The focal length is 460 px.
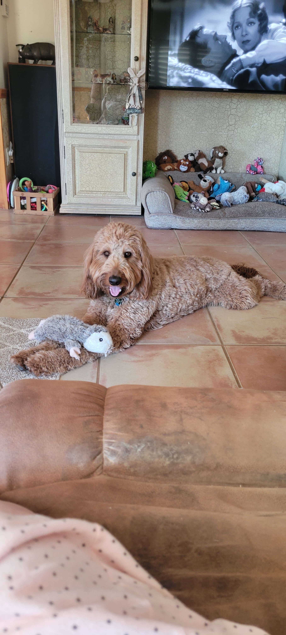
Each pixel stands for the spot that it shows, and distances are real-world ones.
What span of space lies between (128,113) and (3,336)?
104 inches

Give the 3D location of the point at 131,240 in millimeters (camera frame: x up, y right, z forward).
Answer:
(344, -49, 2053)

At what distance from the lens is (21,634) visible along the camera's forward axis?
20.3 inches

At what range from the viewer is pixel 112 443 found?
37.6 inches

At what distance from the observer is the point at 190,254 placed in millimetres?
3428

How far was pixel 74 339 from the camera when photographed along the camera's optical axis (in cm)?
206

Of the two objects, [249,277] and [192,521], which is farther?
[249,277]

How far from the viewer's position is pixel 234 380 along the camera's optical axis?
6.61 feet

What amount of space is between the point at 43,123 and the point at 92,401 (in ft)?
12.7

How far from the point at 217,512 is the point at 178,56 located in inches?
167

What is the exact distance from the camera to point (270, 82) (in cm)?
429

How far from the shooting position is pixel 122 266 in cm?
203

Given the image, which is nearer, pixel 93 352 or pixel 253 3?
pixel 93 352

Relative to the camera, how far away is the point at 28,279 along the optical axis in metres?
2.91

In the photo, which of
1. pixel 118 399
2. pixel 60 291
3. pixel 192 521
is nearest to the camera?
pixel 192 521

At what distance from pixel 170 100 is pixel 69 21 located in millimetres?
1281

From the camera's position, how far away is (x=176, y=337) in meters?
2.37

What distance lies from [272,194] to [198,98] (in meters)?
1.23

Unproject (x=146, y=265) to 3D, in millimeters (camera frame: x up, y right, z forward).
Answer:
(239, 16, 2121)

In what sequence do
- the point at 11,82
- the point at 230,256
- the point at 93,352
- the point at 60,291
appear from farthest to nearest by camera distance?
1. the point at 11,82
2. the point at 230,256
3. the point at 60,291
4. the point at 93,352

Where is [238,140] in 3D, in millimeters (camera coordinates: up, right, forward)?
(1871, 1012, 4879)

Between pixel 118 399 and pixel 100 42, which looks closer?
pixel 118 399

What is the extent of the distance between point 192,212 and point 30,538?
383 centimetres
